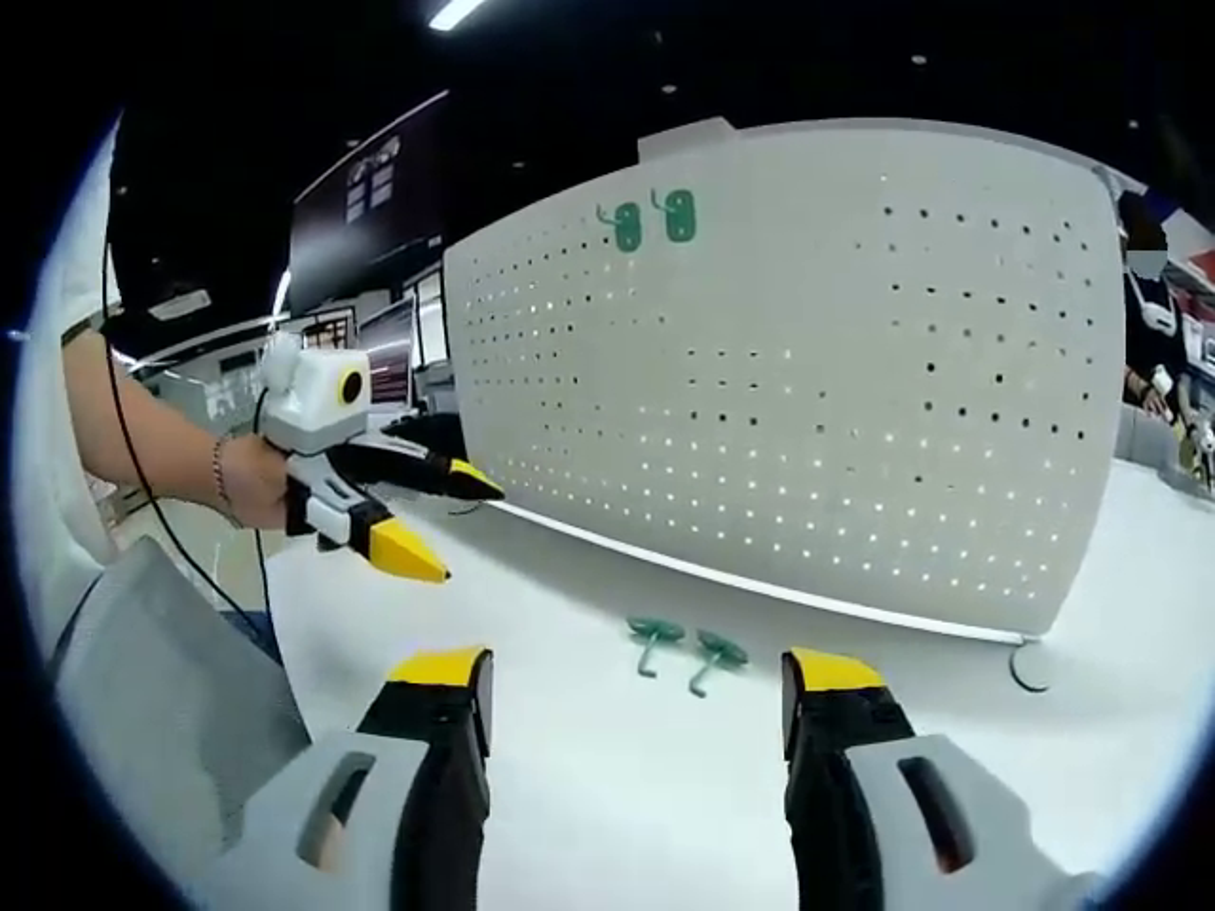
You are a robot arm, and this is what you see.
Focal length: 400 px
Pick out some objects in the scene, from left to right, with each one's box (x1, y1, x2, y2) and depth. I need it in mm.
large black screen: [289, 93, 446, 315], 572 mm
white pegboard: [446, 129, 1124, 634], 228 mm
green plastic hook: [596, 201, 644, 252], 296 mm
green plastic hook: [626, 617, 685, 679], 290 mm
green plastic hook: [649, 188, 697, 243], 267 mm
green plastic hook: [689, 630, 750, 698], 264 mm

